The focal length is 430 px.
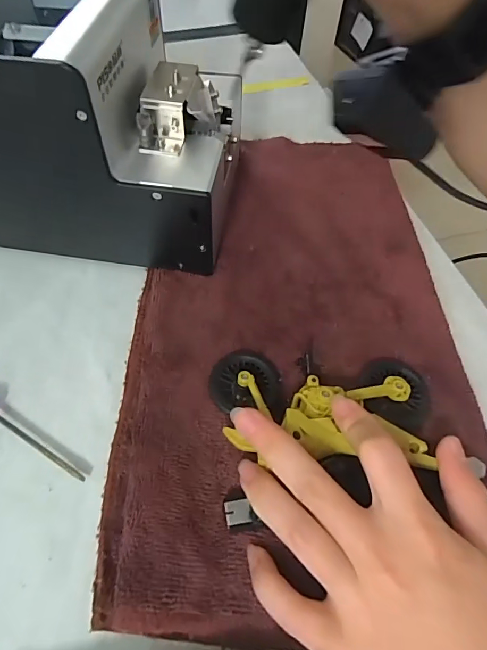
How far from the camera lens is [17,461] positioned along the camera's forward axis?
0.757ft

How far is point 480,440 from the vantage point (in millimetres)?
246

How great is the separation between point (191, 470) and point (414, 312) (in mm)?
165

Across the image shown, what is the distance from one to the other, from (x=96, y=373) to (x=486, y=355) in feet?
0.80

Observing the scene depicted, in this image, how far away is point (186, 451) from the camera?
0.744 feet

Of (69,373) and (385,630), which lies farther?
(69,373)

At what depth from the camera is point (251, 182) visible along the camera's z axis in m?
0.32

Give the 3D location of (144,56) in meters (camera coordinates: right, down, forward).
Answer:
(-0.063, -0.170, 0.247)

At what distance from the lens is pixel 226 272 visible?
286 millimetres

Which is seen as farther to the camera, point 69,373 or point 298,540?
point 69,373

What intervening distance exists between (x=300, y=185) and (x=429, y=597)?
0.26 metres

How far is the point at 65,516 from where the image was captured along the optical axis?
220 millimetres

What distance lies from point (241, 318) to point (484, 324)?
0.518ft

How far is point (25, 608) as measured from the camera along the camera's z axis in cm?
19.7

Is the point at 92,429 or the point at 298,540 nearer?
the point at 298,540

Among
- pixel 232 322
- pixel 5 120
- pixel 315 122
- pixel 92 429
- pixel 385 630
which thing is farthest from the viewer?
pixel 315 122

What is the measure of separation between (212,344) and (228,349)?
10 mm

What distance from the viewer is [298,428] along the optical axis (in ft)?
0.73

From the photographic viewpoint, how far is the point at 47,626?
0.19m

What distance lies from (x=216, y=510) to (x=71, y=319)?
0.487ft

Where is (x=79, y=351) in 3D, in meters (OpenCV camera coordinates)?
(-0.104, 0.015, 0.265)

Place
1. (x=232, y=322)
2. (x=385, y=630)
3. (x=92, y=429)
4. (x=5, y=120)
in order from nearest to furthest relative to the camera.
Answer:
(x=385, y=630)
(x=5, y=120)
(x=92, y=429)
(x=232, y=322)

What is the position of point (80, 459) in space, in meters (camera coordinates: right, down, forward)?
(-0.089, 0.071, 0.235)
